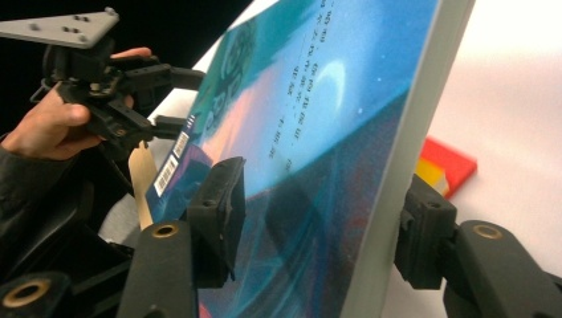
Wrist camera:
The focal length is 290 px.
camera to the spot at pixel [414, 109] distance pls
Give it in centimeters. Format: JSON
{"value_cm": 8.6}

For this image, determine the depth of the spot at pixel [541, 129]. Give it in centimeters. Format: JSON
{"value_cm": 15.0}

Let me know the depth of the spot at pixel [442, 49]. Give it in centimeters. Format: JSON
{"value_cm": 8.6}

Estimate depth: the spot at pixel [337, 229]. Give it in centimeters. Format: JSON
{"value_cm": 9.5}

What is the depth value of the spot at pixel [16, 145], in centimeters? Format: JSON
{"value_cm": 28.1}

I need to know: is the spot at pixel [473, 188] nearer the camera than the spot at pixel [84, 215] is? Format: JSON
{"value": true}

